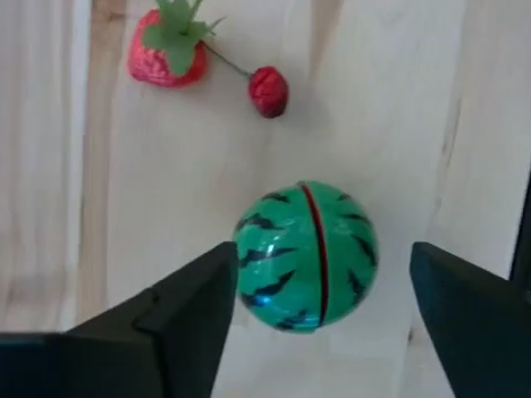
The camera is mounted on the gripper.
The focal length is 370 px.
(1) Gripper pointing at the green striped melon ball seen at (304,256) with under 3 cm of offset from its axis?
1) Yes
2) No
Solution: 1
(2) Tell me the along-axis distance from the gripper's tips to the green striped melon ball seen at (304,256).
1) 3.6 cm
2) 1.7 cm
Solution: 2
